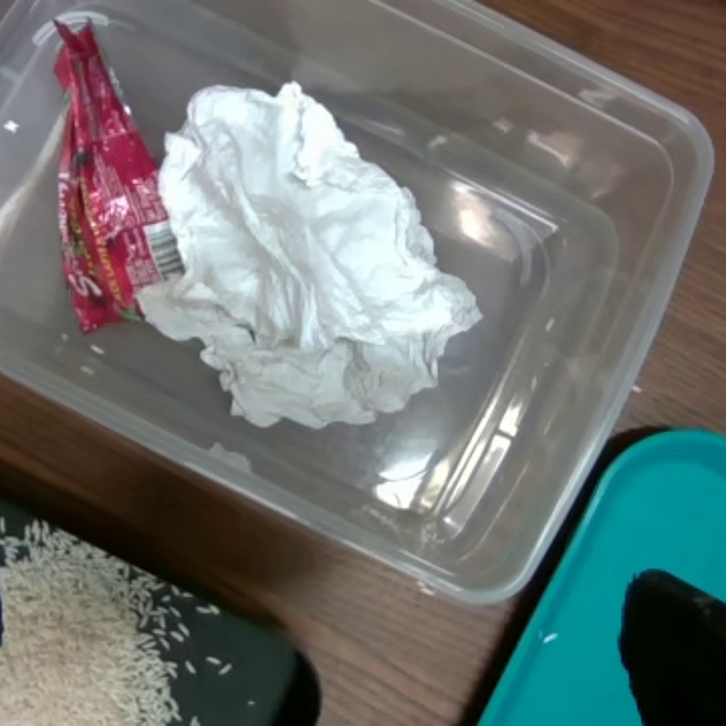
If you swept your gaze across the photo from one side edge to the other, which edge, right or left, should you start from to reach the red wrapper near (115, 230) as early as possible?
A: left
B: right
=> A
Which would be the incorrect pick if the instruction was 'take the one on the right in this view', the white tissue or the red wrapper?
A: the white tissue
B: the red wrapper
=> B
